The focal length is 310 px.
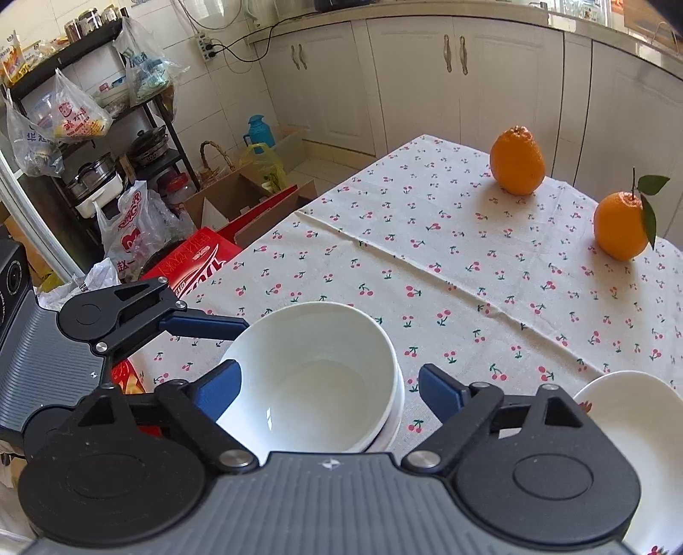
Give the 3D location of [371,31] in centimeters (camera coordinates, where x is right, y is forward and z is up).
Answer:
(15.6, 91.0, 100.5)

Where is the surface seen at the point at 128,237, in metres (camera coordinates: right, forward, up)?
(-0.795, 1.060, 0.219)

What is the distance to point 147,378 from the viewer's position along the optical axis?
293 mm

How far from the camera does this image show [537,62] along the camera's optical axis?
23.23 inches

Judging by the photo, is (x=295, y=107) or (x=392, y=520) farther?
(x=295, y=107)

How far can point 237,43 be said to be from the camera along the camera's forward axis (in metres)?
1.298

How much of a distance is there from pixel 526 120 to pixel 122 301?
3.641 ft

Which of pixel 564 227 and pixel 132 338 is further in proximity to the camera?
pixel 564 227

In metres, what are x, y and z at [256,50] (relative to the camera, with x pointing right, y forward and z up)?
(-0.422, 1.397, 1.389)

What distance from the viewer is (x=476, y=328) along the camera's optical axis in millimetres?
262

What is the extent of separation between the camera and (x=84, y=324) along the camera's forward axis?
146 mm

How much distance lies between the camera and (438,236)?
34.7cm

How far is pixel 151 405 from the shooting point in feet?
0.280

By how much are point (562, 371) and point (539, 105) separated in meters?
0.912

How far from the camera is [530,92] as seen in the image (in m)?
0.681

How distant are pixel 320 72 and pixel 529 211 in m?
1.351

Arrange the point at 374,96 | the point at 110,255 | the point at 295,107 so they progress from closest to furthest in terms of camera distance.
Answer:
the point at 110,255, the point at 374,96, the point at 295,107

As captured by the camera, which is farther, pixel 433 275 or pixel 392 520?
pixel 433 275

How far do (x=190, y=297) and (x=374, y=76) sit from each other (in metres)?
1.198

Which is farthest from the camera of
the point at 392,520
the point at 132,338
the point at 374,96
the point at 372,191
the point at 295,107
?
the point at 295,107

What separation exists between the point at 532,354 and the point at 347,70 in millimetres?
1378

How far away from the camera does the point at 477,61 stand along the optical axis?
0.735 meters

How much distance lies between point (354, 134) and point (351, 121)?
0.072 m
